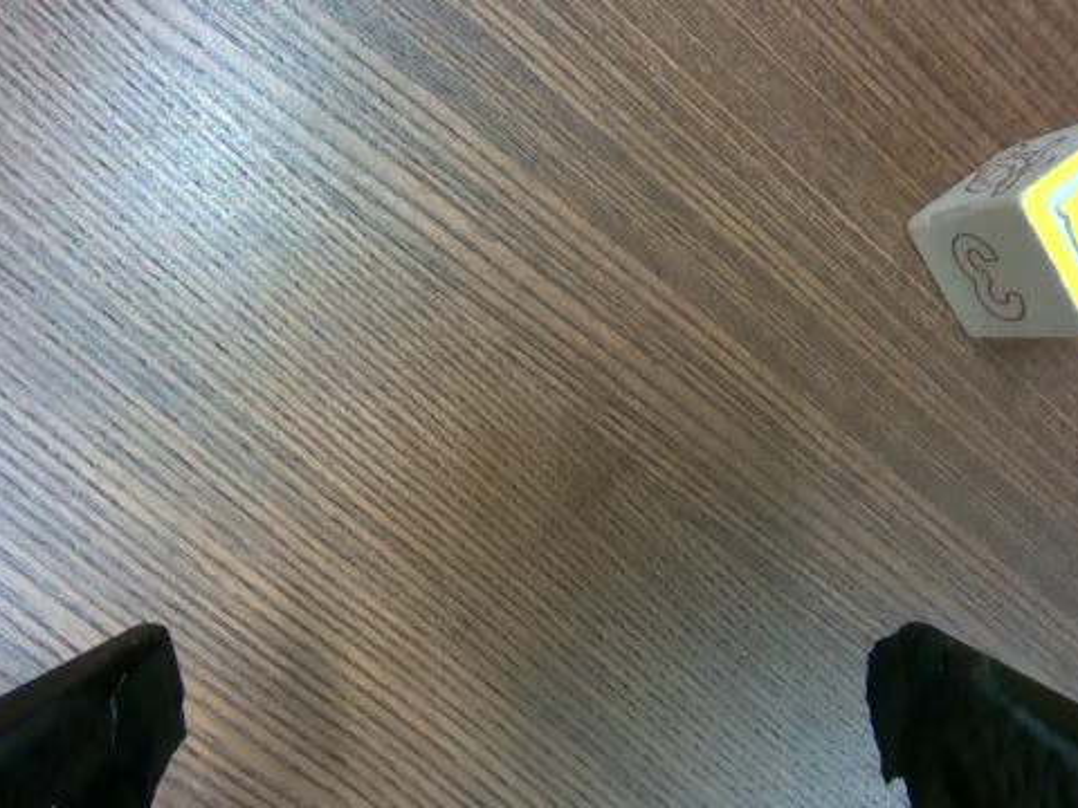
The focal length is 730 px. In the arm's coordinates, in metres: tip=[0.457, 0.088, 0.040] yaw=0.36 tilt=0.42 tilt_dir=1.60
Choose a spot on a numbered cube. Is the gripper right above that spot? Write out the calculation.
Numbered cube: pixel (1067, 227)
Where the gripper would land: (496, 556)
Error right in the image ~ 0.097 m
Error up in the image ~ 0.065 m
Image right, in the arm's axes = (cos(yaw), sin(yaw)) = (cos(0.36), sin(0.36)) = (0.936, 0.352)
Image up, in the arm's axes = (-sin(yaw), cos(yaw)) = (-0.352, 0.936)
Move = error right * image right + error up * image up = 0.097 * (0.936, 0.352) + 0.065 * (-0.352, 0.936) = (0.068, 0.095) m
Target = tip + move = (0.457, 0.088) + (0.068, 0.095) = (0.525, 0.183) m
Distance to move = sqrt(0.068**2 + 0.095**2) = 0.117 m
Lined up (within 0.02 m)? 0.117 >= 0.02, so no
